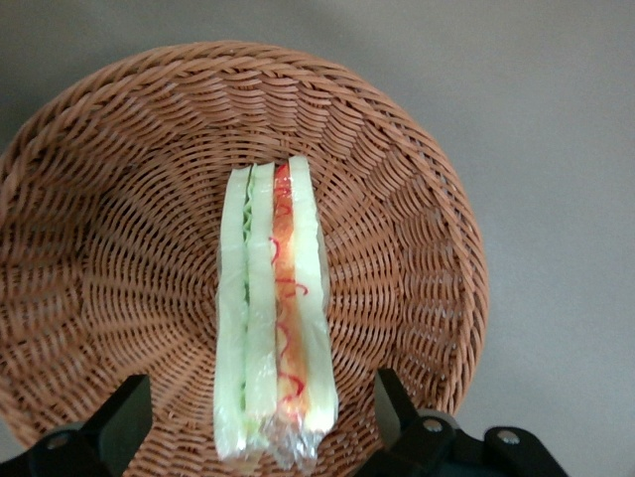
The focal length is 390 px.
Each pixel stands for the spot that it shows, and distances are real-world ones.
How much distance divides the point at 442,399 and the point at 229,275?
14.9 cm

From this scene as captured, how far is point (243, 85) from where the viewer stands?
0.208 m

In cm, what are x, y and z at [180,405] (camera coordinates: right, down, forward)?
(-9.7, 11.3, 26.6)

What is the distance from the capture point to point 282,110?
22.4 centimetres

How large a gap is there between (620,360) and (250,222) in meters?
0.310

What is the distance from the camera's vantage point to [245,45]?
194 mm

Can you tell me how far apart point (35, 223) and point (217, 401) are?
159 millimetres

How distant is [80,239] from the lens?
244 mm

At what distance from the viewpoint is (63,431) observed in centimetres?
10.9

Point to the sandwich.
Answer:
[273, 319]

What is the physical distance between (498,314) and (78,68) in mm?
332

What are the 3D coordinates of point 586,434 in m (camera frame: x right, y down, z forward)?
(0.216, 0.155, 0.311)

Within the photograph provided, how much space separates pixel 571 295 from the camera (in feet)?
0.952

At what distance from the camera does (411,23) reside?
9.84 inches

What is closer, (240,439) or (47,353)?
(240,439)

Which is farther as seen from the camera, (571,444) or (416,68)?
(571,444)

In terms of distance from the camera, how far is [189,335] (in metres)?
0.257
